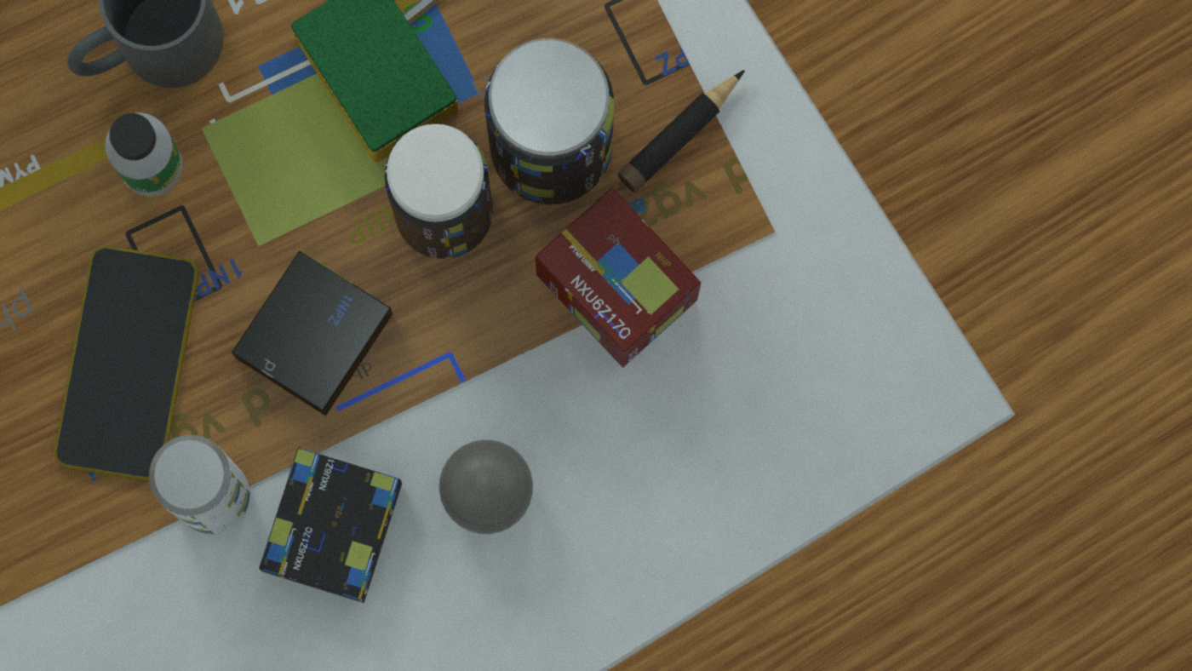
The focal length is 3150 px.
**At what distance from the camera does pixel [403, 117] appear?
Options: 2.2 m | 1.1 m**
2.2 m

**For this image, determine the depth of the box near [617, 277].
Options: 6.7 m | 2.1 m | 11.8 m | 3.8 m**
2.1 m

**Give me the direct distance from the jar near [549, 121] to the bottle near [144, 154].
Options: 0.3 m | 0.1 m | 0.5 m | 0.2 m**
0.3 m

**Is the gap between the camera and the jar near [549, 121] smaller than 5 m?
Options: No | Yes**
Yes

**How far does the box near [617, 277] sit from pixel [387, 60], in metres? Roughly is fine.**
0.2 m

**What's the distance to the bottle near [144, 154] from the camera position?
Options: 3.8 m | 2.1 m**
2.1 m

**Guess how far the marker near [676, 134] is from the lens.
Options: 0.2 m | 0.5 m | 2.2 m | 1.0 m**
2.2 m

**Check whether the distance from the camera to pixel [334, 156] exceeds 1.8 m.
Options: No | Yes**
Yes

